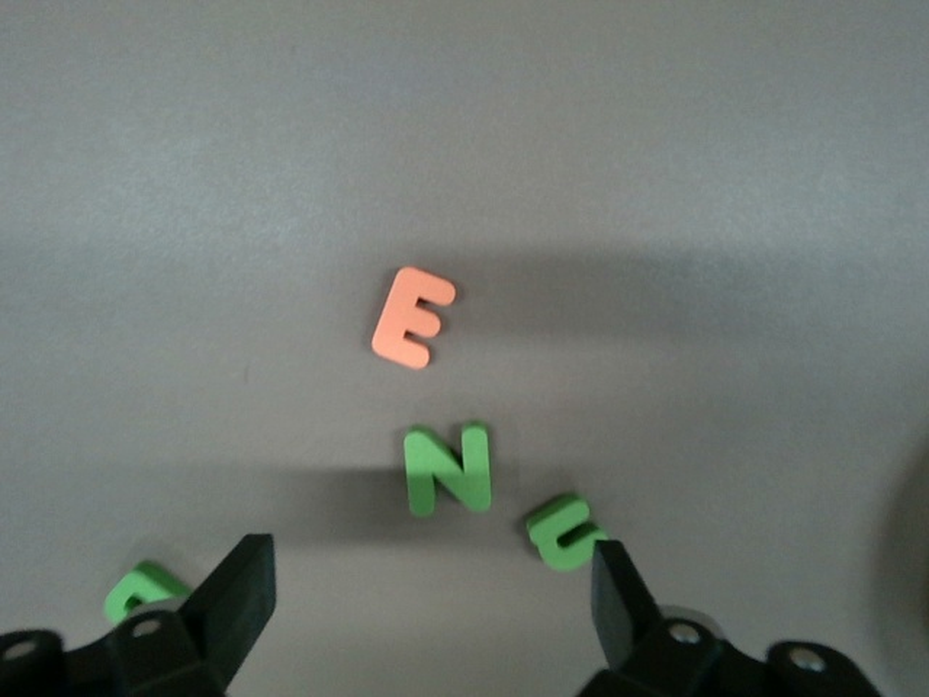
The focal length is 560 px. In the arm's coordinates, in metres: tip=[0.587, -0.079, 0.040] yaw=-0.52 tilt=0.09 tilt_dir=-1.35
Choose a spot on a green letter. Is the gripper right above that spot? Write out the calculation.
Green letter: pixel (430, 461)
Spot straight below the gripper: (433, 509)
Gap right in the picture ≈ 0.000 m
Gap up in the picture ≈ 0.018 m
Picture right, in the arm's axes = (cos(yaw), sin(yaw)) = (cos(-0.52), sin(-0.52)) = (0.868, -0.497)
Picture up, in the arm's axes = (-sin(yaw), cos(yaw)) = (0.497, 0.868)
Move = gap right * picture right + gap up * picture up = 0.000 * (0.868, -0.497) + 0.018 * (0.497, 0.868) = (0.009, 0.016) m
Goal = tip + move = (0.587, -0.079) + (0.009, 0.016) = (0.596, -0.063) m
Length of the move = sqrt(0.009^2 + 0.016^2) = 0.018 m
Lined up (within 0.02 m)? 0.018 < 0.02, so yes
